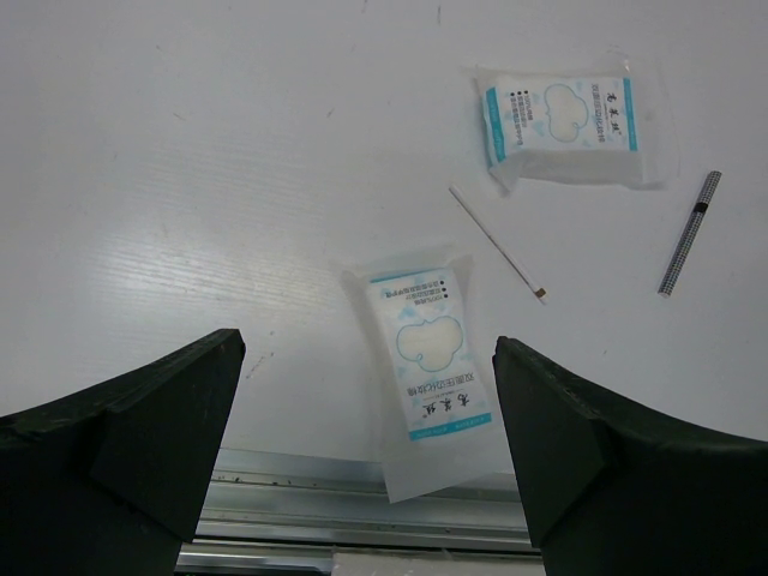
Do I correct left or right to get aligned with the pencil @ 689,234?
Right.
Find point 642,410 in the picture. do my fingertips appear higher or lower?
The fingertips are higher in the picture.
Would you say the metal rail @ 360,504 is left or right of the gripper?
The answer is left.
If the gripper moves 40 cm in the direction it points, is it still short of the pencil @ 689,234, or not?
no
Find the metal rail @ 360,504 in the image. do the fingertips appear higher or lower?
In the image, the fingertips appear higher than the metal rail @ 360,504.
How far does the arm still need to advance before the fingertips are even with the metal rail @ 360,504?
The metal rail @ 360,504 is 1.0 in ahead.
